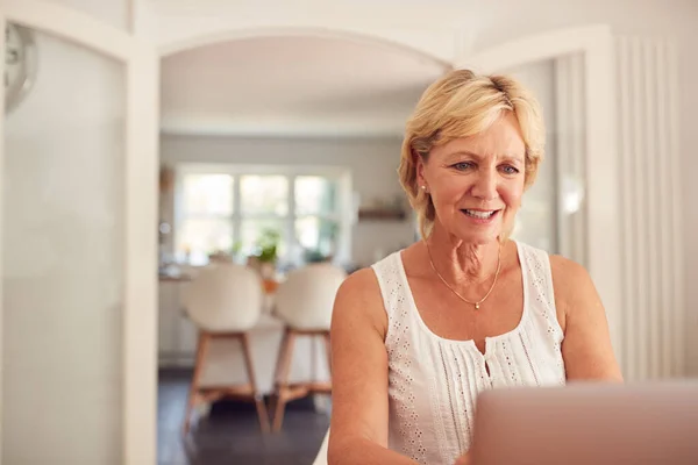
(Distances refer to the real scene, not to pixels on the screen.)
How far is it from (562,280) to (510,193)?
0.75 feet

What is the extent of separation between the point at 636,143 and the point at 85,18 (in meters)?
2.57

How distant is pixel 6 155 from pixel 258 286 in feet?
6.42

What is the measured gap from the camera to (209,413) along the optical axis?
15.7ft

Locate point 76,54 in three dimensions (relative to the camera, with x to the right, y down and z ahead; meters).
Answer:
(-1.19, -0.78, 2.94)

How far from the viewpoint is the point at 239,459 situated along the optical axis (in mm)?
3645

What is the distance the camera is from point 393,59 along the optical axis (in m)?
5.61

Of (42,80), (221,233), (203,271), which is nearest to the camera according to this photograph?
(42,80)

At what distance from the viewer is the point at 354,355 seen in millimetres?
1192

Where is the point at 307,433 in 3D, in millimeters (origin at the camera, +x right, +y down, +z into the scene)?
(-259, 1259, 4223)

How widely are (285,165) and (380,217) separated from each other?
1.47 m

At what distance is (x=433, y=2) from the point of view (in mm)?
3260

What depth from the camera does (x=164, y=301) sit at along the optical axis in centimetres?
677

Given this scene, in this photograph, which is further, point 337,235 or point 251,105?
point 337,235

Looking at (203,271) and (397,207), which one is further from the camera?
(397,207)

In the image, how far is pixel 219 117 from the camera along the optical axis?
794 cm

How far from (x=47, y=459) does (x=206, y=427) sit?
1502 millimetres

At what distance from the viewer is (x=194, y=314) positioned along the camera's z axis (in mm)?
4305

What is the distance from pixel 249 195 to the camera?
909 cm

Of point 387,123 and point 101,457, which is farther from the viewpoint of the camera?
point 387,123

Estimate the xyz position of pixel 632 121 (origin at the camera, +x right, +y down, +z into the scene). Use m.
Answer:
(1.36, -0.53, 3.24)

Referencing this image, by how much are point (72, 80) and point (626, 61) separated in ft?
8.44

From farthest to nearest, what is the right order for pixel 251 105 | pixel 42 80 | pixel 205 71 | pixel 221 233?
pixel 221 233 → pixel 251 105 → pixel 205 71 → pixel 42 80
